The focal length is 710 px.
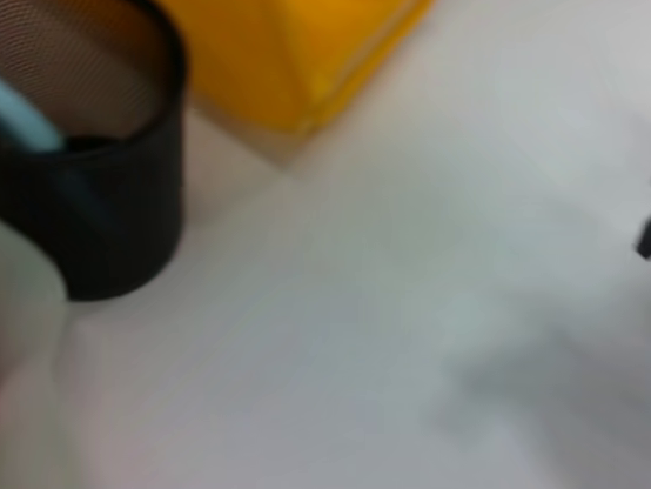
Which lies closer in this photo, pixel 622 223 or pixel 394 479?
pixel 394 479

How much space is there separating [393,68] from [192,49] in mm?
120

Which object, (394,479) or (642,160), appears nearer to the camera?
(394,479)

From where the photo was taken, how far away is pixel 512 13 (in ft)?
1.44

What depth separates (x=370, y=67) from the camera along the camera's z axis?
0.35 m

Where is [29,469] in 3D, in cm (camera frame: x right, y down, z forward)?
(-9.2, 7.0, 22.6)

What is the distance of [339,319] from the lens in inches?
12.55

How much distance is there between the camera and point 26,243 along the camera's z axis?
0.25 m

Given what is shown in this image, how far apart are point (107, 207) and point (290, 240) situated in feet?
0.35

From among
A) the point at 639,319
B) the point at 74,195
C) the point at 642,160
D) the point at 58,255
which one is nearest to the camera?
the point at 74,195

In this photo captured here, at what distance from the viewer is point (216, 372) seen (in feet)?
0.97

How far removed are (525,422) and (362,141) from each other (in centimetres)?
15.8

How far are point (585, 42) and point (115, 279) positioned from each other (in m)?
0.32

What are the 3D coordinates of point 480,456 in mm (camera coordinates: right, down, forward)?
(65, 89, 301)

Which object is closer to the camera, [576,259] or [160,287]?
[160,287]

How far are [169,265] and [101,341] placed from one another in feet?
0.14

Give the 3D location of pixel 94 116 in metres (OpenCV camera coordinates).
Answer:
(-0.093, -0.051, 0.291)

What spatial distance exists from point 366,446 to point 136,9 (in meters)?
0.19

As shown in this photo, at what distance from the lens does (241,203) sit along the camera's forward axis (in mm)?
337

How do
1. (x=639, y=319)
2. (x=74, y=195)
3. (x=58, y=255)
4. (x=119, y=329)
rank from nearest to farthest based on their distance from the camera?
(x=74, y=195), (x=58, y=255), (x=119, y=329), (x=639, y=319)

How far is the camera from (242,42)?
11.81 inches

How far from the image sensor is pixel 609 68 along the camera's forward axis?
1.415ft

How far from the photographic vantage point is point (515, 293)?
1.125 ft
